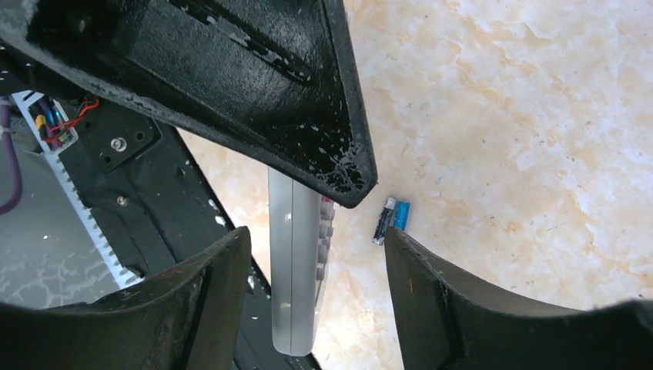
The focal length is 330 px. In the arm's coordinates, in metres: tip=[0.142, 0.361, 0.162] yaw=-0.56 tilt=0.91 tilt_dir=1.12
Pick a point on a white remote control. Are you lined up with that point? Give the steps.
White remote control: pixel (303, 211)
Spot straight below the gripper: (317, 233)
Error right in the image ≈ 0.003 m
Error up in the image ≈ 0.011 m
Image right, in the arm's axes = (cos(yaw), sin(yaw)) = (cos(-0.56), sin(-0.56)) = (0.847, -0.531)
Image up, in the arm's axes = (-sin(yaw), cos(yaw)) = (0.531, 0.847)
Move = error right · image right + error up · image up = 0.003 · (0.847, -0.531) + 0.011 · (0.531, 0.847) = (0.008, 0.008) m
Target = tip + move = (0.142, 0.361) + (0.008, 0.008) = (0.150, 0.369) m
Length of the move = √(0.008² + 0.008²) = 0.011 m
Lined up (within 0.02 m)? 0.011 < 0.02, so yes
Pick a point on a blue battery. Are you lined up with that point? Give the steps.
Blue battery: pixel (402, 211)
Spot straight below the gripper: (317, 233)
Error right in the image ≈ 0.050 m
Error up in the image ≈ 0.004 m
Image right, in the arm's axes = (cos(yaw), sin(yaw)) = (cos(-0.56), sin(-0.56)) = (0.847, -0.531)
Image up, in the arm's axes = (-sin(yaw), cos(yaw)) = (0.531, 0.847)
Move = error right · image right + error up · image up = 0.050 · (0.847, -0.531) + 0.004 · (0.531, 0.847) = (0.044, -0.023) m
Target = tip + move = (0.142, 0.361) + (0.044, -0.023) = (0.186, 0.338) m
Length of the move = √(0.044² + (-0.023)²) = 0.050 m
Lined up (within 0.02 m)? 0.050 ≥ 0.02, so no
